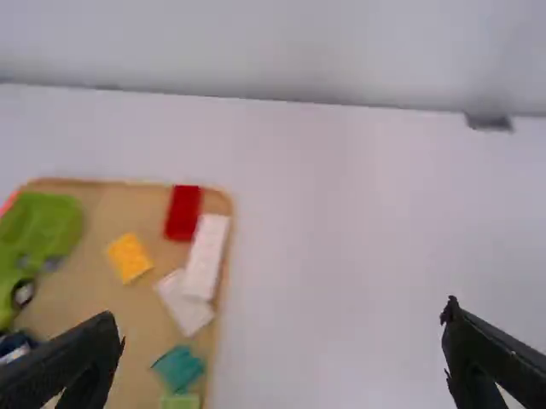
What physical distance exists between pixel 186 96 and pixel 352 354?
41.2 cm

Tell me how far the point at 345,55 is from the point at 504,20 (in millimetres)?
188

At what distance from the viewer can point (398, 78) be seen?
0.474 m

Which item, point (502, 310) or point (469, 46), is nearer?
point (502, 310)

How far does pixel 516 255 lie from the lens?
0.381m

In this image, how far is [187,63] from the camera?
1.565ft

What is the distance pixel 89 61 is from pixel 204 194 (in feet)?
0.937

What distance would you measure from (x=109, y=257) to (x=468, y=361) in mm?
348

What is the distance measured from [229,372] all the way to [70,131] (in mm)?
385

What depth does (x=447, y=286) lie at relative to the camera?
362 mm

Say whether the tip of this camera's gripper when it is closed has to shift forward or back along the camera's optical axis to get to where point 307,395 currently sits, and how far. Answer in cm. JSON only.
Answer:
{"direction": "forward", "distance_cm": 21.5}

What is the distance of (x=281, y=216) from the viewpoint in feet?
1.313

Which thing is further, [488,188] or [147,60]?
[147,60]

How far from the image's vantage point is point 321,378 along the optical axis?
317 mm

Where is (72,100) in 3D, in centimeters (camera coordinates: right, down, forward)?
(-30.6, -15.8, 48.6)

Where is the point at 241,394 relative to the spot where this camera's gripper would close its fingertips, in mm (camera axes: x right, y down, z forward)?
(-37, 140, 214)

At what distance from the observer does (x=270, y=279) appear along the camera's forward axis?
0.362 m

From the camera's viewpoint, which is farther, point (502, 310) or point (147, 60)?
point (147, 60)

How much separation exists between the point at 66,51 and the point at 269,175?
0.347 metres

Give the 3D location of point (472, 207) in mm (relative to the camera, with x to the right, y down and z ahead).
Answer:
(238, 0, 411)

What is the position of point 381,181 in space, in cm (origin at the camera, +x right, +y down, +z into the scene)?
(13.0, -3.3, 42.6)

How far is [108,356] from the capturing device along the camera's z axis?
0.089 meters

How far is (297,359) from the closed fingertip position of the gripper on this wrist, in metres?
0.257

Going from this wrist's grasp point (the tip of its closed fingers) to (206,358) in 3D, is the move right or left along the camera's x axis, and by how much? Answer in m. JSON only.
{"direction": "left", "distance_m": 0.071}

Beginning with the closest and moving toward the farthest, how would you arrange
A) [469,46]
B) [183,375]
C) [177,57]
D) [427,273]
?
1. [183,375]
2. [427,273]
3. [469,46]
4. [177,57]

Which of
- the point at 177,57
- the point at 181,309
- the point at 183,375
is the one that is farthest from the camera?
the point at 177,57

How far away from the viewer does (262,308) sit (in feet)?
1.141
